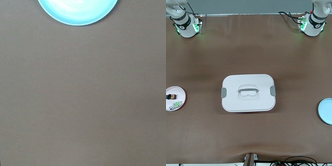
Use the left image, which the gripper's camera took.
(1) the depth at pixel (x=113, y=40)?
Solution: It's roughly 24.5 inches from the lens.
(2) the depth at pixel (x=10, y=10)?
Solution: It's roughly 24.9 inches from the lens.
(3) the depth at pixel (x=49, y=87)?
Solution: It's roughly 25.9 inches from the lens.
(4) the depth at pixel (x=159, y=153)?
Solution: It's roughly 26.1 inches from the lens.
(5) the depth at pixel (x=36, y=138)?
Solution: It's roughly 27.0 inches from the lens.
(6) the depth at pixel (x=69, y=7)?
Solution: It's roughly 24.1 inches from the lens.
